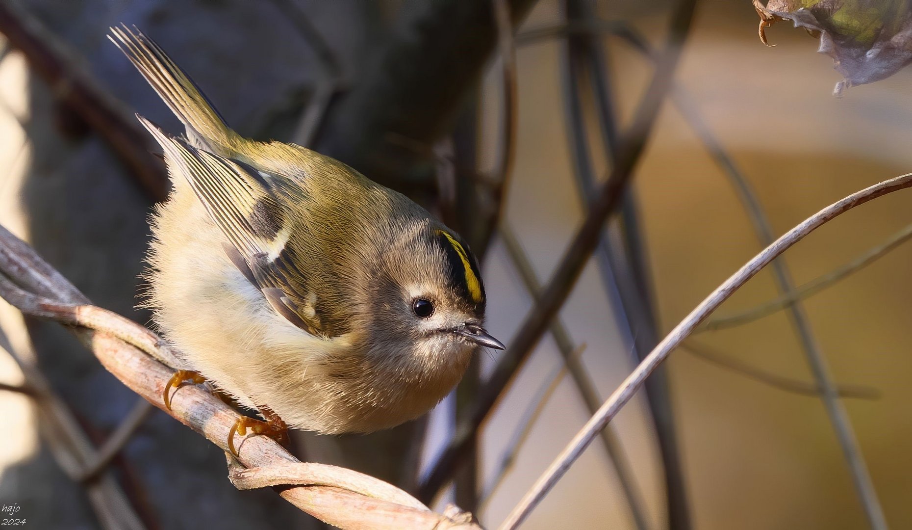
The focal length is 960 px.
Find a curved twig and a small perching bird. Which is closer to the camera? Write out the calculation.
Curved twig: at (775, 377), depth ≈ 20.8 cm
Small perching bird: at (301, 278), depth ≈ 15.8 cm
Depths: 15.8 < 20.8
Answer: small perching bird
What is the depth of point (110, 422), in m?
0.196
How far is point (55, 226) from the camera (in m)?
0.201
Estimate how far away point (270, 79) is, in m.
0.210
